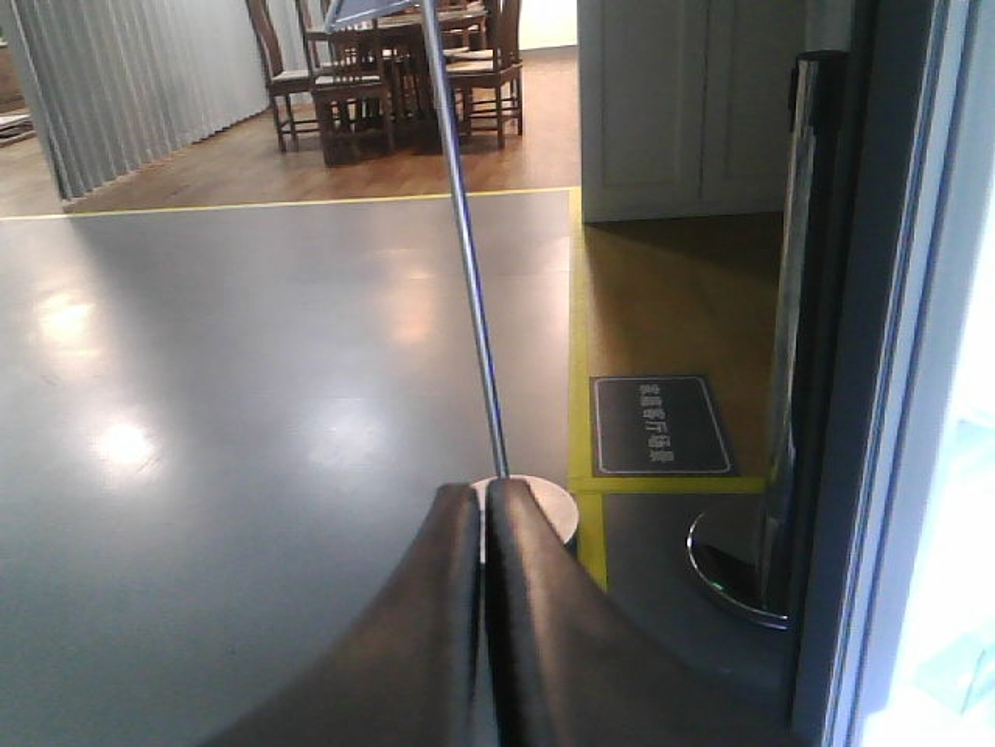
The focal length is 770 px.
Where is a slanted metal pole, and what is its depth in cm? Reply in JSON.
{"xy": [440, 70], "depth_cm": 110.0}
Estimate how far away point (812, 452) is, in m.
0.630
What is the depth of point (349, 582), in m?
1.407
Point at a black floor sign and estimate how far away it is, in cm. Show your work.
Pixel: (658, 427)
Edge pixels: (595, 426), (719, 424)
Size in pixels = √((719 − 595)² + (426 − 424)²) = 124 px
Real size ≈ 27.6 cm
Distance = focal length × real size ÷ size in pixels = 770 × 27.6 ÷ 124 = 171.4 cm
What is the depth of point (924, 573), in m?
0.621
